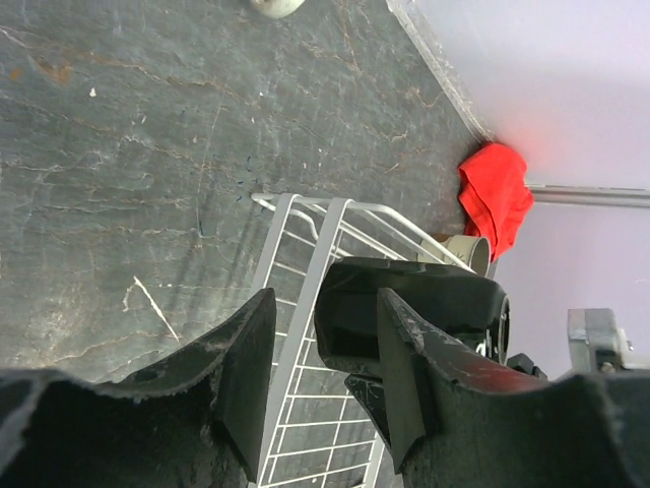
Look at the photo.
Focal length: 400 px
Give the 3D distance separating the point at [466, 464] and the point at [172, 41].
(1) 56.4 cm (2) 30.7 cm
2
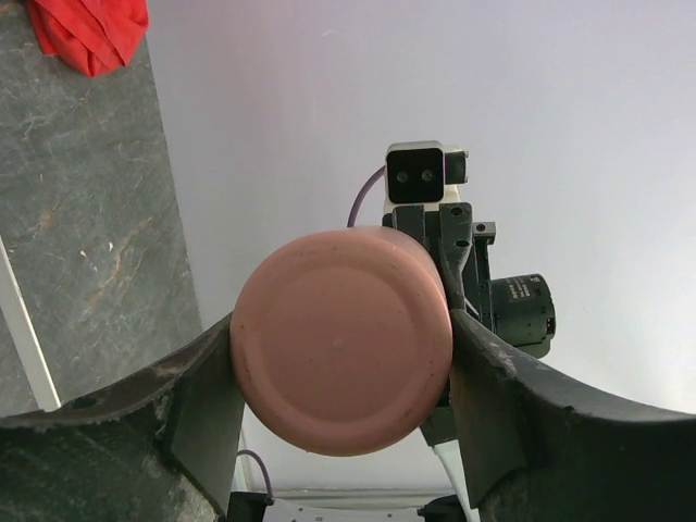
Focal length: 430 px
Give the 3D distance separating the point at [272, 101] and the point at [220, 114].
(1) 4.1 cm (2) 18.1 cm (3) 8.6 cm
3
